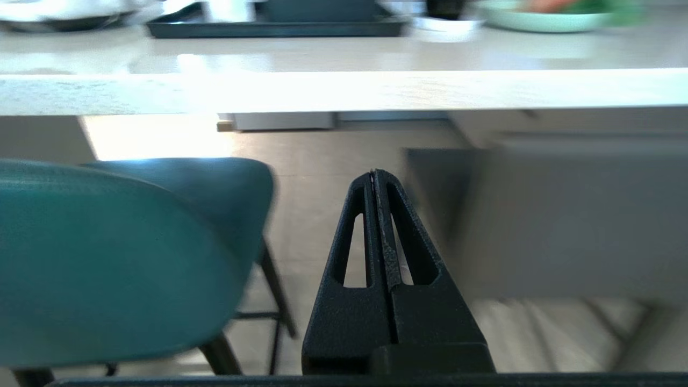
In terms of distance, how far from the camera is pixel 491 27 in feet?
1.750

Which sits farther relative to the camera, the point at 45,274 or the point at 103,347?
the point at 103,347

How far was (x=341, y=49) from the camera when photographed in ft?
1.350

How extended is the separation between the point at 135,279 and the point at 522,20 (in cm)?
60.2

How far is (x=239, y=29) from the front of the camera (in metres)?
0.461

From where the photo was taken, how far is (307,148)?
2116 mm

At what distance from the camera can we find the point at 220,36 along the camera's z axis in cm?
46.4

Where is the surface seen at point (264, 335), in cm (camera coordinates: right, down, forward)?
(-25.3, 43.8, 107.4)

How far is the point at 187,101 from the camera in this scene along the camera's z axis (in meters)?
0.340

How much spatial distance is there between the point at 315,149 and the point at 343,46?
169.3 centimetres

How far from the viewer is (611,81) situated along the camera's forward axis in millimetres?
362

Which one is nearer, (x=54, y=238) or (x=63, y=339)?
(x=54, y=238)

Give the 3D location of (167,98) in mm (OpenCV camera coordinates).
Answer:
(-173, -94, 336)

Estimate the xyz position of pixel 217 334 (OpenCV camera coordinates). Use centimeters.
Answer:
(-17.6, 19.2, 47.3)

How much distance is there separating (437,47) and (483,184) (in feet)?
0.582

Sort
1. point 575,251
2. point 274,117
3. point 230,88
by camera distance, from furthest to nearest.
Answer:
point 274,117 → point 575,251 → point 230,88

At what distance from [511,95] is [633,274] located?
0.335 meters

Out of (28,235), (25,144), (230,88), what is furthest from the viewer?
(25,144)

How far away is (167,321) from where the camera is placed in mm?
391

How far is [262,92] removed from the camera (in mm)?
343

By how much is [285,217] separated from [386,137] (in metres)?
0.980

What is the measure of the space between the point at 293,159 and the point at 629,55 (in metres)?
1.724

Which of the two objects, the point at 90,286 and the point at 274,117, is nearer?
the point at 90,286
